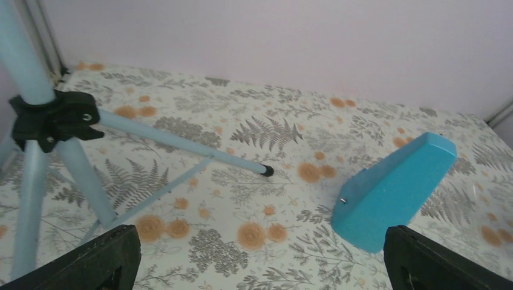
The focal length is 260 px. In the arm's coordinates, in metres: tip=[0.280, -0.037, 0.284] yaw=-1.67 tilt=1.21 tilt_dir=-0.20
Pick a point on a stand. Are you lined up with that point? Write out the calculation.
Stand: pixel (52, 132)
Going straight down, the gripper lands: below the image
Offset right in the image ≈ -0.144 m
Offset up in the image ≈ 0.101 m
Image right, in the arm's axes = (cos(yaw), sin(yaw)) = (cos(-1.67), sin(-1.67)) = (-0.099, -0.995)
Image up, in the arm's axes = (-sin(yaw), cos(yaw)) = (0.995, -0.099)
Move = offset right * image right + offset up * image up = -0.144 * (-0.099, -0.995) + 0.101 * (0.995, -0.099) = (0.115, 0.133) m
Target = tip + move = (0.280, -0.037) + (0.115, 0.133) = (0.395, 0.096) m
Distance to move = sqrt(0.115^2 + 0.133^2) = 0.176 m
Lined up (within 0.02 m)? 0.176 >= 0.02, so no
